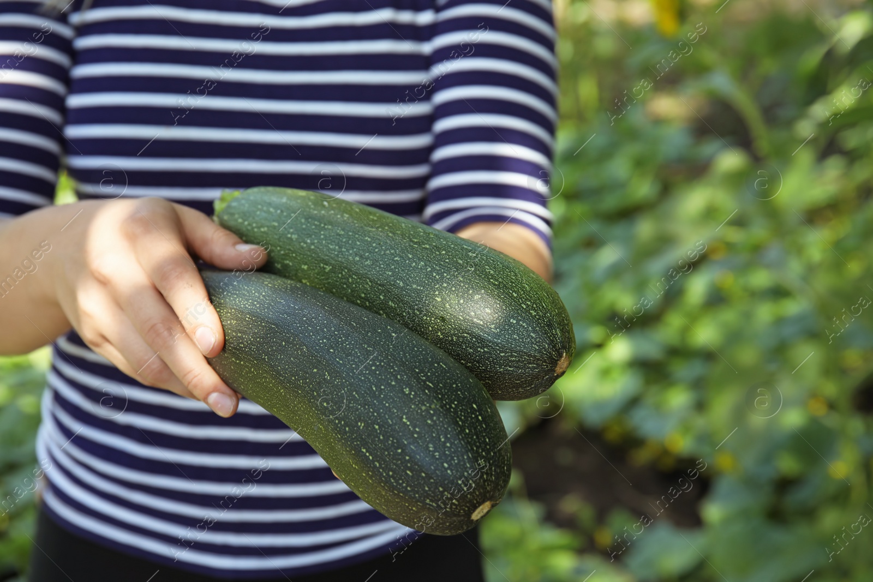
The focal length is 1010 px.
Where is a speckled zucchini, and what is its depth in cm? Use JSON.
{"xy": [414, 282], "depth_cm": 52.9}
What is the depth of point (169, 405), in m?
0.633
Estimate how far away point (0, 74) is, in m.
0.596
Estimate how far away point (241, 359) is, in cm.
53.0
